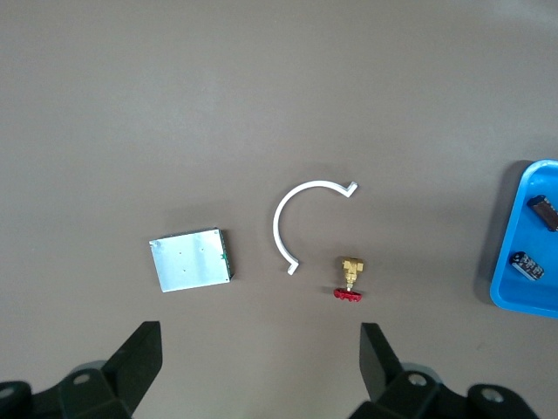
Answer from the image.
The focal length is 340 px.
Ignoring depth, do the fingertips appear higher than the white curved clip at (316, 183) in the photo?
No.
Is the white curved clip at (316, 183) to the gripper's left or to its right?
Right.
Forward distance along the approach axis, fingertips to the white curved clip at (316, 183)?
0.436 meters.
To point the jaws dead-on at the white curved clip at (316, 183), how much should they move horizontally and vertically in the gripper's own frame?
0.071 meters right, then 0.076 meters up.
